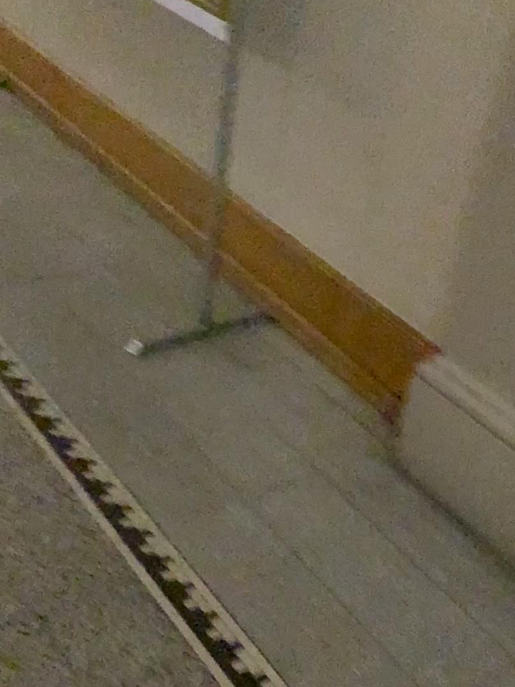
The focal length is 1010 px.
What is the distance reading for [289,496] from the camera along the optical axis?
2.08 meters

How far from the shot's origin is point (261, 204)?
2.69 metres

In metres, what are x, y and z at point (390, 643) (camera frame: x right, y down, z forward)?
(0.24, 0.54, 1.77)

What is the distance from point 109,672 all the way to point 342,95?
4.54 ft

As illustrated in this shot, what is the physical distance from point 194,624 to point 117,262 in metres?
1.32

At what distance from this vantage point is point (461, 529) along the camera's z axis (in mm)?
2062

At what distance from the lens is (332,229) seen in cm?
246

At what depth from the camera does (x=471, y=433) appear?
78.5 inches

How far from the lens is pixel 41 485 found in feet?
6.59

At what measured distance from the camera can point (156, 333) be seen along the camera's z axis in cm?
253

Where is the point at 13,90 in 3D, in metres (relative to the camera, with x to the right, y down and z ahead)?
(-0.89, -0.92, 3.79)

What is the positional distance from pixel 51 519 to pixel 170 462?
30cm

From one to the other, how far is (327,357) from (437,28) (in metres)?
0.83

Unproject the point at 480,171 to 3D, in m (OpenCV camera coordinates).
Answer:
(0.42, -0.32, 1.93)

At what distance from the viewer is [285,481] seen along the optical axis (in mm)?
2118

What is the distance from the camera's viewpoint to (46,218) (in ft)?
9.82
